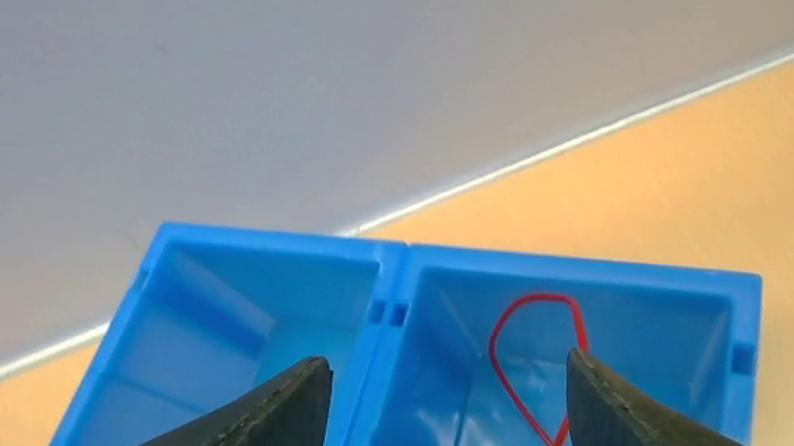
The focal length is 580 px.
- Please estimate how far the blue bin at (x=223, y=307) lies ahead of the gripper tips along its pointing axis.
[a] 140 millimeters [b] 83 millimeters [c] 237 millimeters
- [a] 140 millimeters
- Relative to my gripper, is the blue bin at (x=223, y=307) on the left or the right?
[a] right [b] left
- [b] left
